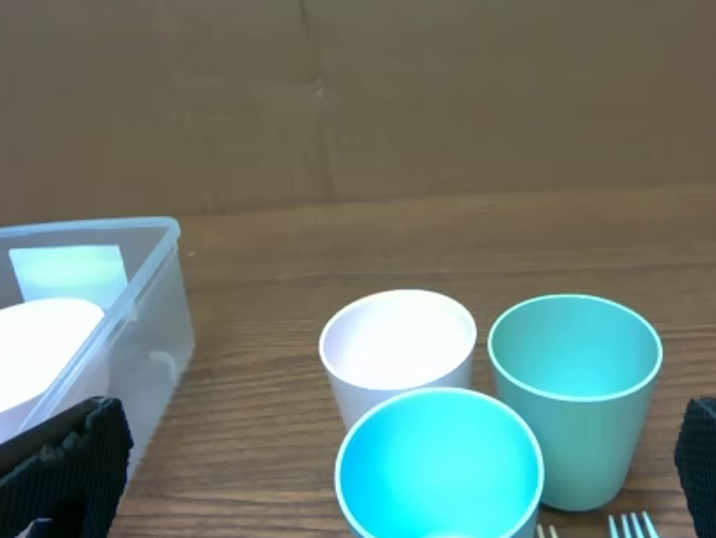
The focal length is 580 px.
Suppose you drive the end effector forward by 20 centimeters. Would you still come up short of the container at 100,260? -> Yep.
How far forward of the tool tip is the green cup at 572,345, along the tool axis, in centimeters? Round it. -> 18
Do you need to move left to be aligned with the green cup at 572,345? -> Nope.
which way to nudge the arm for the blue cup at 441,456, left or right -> right
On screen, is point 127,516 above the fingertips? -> Nope.
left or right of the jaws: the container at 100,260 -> left
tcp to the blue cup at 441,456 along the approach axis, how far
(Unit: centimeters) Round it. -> 11
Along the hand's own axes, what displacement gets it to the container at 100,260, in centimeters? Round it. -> left: 21 / down: 12 / forward: 28
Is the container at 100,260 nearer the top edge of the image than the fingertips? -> Yep.
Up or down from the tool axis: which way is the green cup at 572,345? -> down
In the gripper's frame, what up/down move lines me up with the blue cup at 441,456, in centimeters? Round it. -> down: 13
